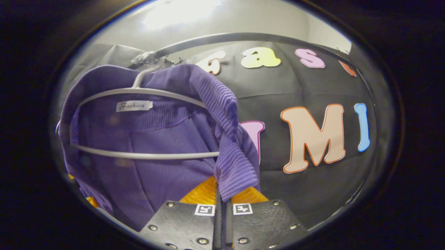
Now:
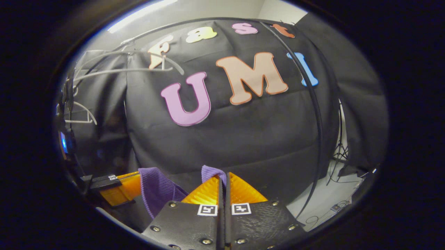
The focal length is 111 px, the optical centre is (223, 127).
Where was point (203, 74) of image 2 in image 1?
[261, 125]
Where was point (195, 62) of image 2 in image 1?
[252, 102]
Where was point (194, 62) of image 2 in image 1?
[251, 101]
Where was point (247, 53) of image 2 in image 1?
[317, 103]
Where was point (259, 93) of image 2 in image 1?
[316, 163]
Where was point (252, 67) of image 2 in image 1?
[320, 127]
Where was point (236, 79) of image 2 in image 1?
[299, 143]
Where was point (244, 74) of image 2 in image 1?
[309, 137]
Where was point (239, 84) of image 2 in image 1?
[301, 150]
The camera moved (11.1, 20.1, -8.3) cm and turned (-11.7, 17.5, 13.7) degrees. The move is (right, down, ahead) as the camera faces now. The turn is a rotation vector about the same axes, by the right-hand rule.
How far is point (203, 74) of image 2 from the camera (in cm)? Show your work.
In image 1: (261, 125)
Lens distortion: too large to triangulate
Estimated depth ≈ 53.4 cm
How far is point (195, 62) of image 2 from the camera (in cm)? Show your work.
In image 1: (252, 102)
Lens distortion: too large to triangulate
Estimated depth ≈ 53.5 cm
